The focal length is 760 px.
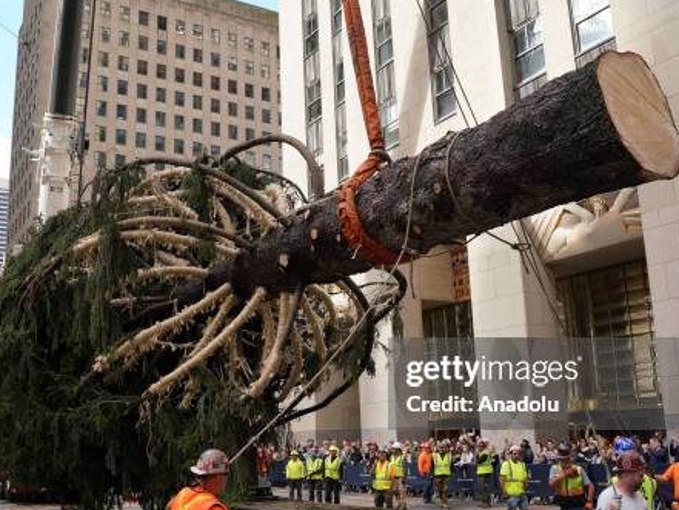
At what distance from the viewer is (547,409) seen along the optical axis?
22452 millimetres

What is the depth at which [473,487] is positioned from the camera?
1981 cm

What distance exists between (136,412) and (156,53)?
75.6 metres

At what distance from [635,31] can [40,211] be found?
15.6m

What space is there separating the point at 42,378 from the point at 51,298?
0.86m

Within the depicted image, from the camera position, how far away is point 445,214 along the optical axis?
4.75 m

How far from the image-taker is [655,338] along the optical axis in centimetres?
2003

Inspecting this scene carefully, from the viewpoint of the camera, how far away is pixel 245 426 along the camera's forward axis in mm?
7125

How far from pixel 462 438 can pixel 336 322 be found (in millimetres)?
13250

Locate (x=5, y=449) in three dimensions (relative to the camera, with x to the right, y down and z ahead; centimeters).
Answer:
(-351, 203, 774)

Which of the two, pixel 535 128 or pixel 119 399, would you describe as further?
pixel 119 399

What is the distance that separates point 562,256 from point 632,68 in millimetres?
19771

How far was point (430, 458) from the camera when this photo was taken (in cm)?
1910

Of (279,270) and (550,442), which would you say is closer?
(279,270)

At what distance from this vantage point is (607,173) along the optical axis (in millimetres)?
3914

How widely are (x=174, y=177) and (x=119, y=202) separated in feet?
4.79

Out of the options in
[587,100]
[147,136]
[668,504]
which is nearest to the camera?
[587,100]

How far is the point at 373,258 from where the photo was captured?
5461 millimetres

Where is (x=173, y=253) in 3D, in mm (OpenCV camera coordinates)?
(-1850, -17, 8355)

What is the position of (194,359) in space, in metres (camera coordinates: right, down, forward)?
(-1.32, 0.95, 6.82)

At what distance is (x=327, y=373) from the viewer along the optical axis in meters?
8.43

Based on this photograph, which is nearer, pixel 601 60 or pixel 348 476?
pixel 601 60

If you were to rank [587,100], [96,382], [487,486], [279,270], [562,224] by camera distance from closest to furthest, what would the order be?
[587,100]
[279,270]
[96,382]
[487,486]
[562,224]
